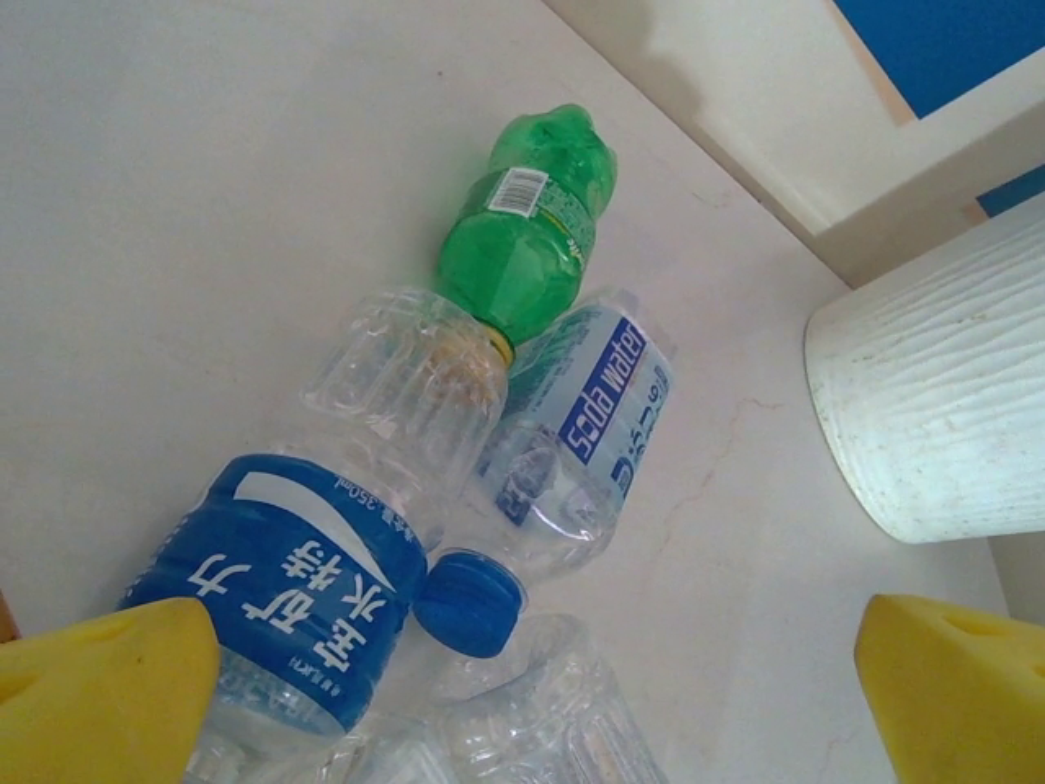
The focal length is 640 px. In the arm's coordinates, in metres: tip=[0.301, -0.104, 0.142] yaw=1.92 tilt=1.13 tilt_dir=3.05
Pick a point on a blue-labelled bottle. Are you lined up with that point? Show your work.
Blue-labelled bottle: pixel (294, 588)
Spot straight below the gripper: (330, 666)
Error right in the picture ≈ -0.011 m
Error up in the picture ≈ 0.015 m
Picture right, in the arm's axes = (cos(yaw), sin(yaw)) = (cos(1.92), sin(1.92)) = (-0.342, 0.940)
Picture up, in the arm's axes = (-sin(yaw), cos(yaw)) = (-0.940, -0.342)
Move = error right · picture right + error up · picture up = -0.011 · (-0.342, 0.940) + 0.015 · (-0.940, -0.342) = (-0.010, -0.015) m
Target = tip + move = (0.301, -0.104) + (-0.010, -0.015) = (0.291, -0.119) m
Distance to move = √((-0.010)² + (-0.015)²) = 0.018 m
Lined up (within 0.02 m)? 0.018 < 0.02, so yes
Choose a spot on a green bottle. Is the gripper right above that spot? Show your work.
Green bottle: pixel (531, 229)
Spot straight below the gripper: (330, 666)
Error right in the picture ≈ 0.059 m
Error up in the picture ≈ 0.159 m
Picture right, in the arm's axes = (cos(yaw), sin(yaw)) = (cos(1.92), sin(1.92)) = (-0.342, 0.940)
Picture up, in the arm's axes = (-sin(yaw), cos(yaw)) = (-0.940, -0.342)
Move = error right · picture right + error up · picture up = 0.059 · (-0.342, 0.940) + 0.159 · (-0.940, -0.342) = (-0.170, 0.001) m
Target = tip + move = (0.301, -0.104) + (-0.170, 0.001) = (0.131, -0.103) m
Distance to move = √((-0.170)² + 0.001²) = 0.170 m
Lined up (within 0.02 m)? 0.170 ≥ 0.02, so no
